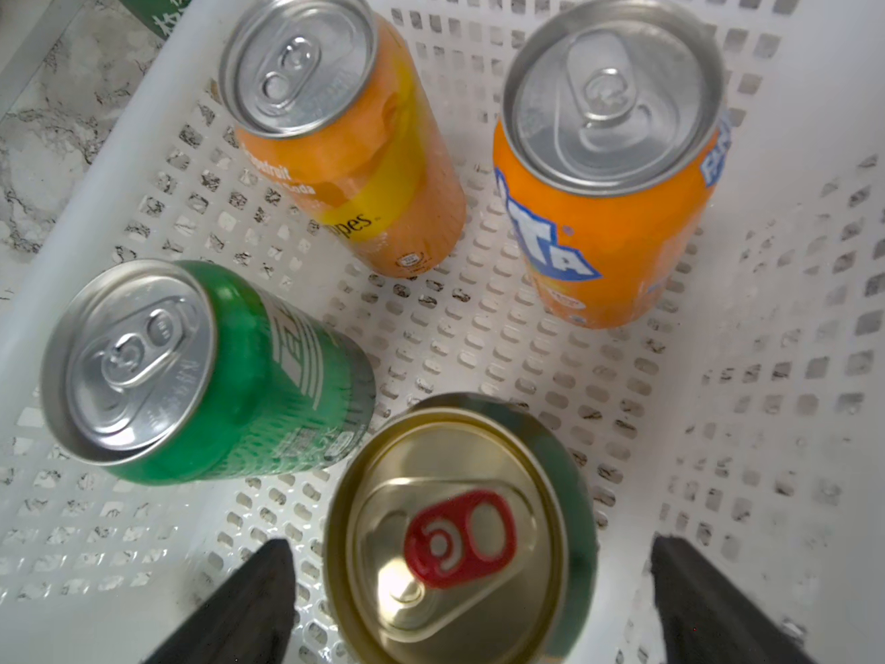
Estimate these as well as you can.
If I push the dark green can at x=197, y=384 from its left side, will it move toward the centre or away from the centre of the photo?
Toward the centre.

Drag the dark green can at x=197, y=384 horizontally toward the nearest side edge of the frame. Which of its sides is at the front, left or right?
Left.

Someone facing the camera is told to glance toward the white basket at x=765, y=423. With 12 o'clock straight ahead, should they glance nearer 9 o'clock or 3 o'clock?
9 o'clock.

